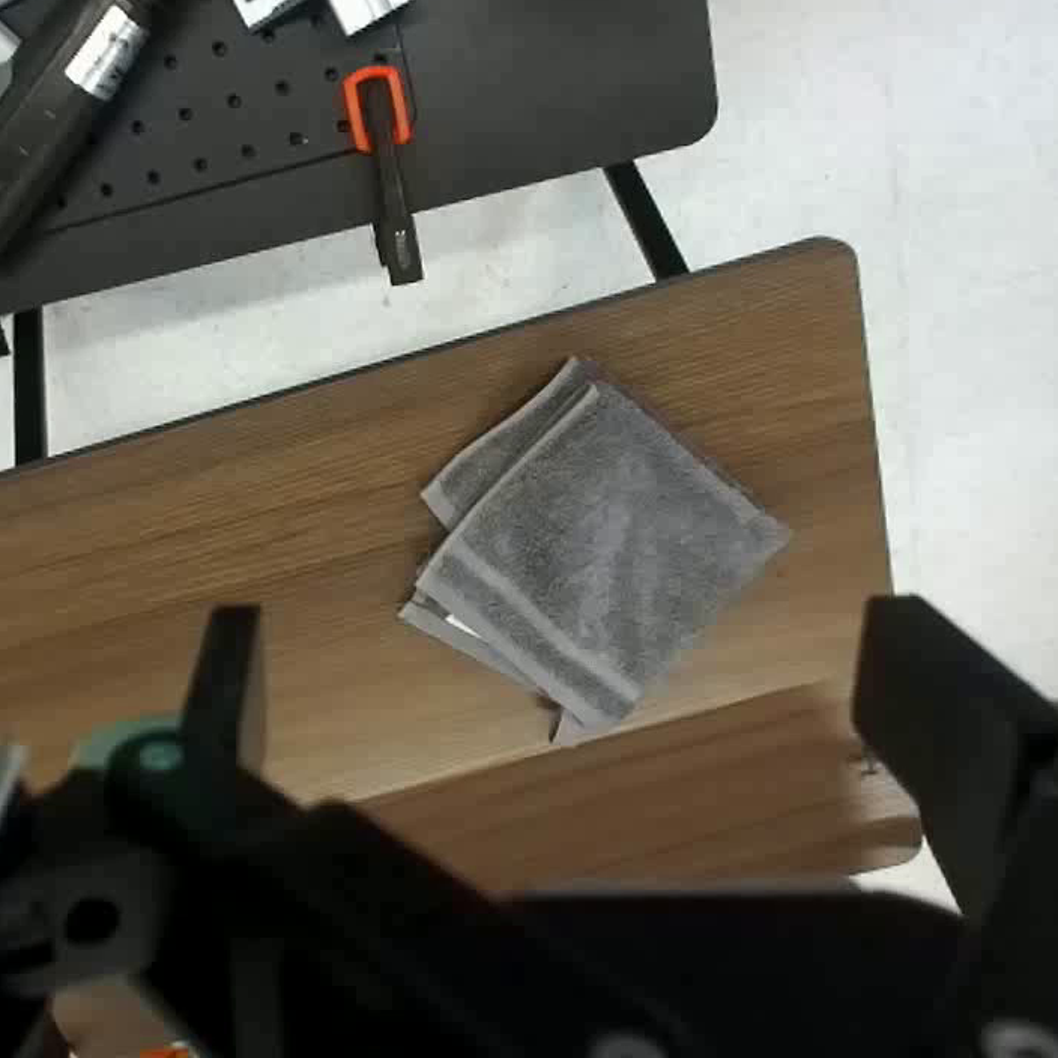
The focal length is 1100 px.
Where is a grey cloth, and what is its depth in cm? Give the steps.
Position in the image: (606, 546)
Edge pixels: (476, 660), (676, 437)
Size in the image = √((676 - 476)² + (660 - 437)²) = 300 px
Actual size ≈ 18.7 cm
Distance = focal length · actual size / size in the image = 1100 · 18.7 / 300 = 68.6 cm
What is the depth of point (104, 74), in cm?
53.0
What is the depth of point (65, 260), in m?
0.61
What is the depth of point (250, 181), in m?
0.59
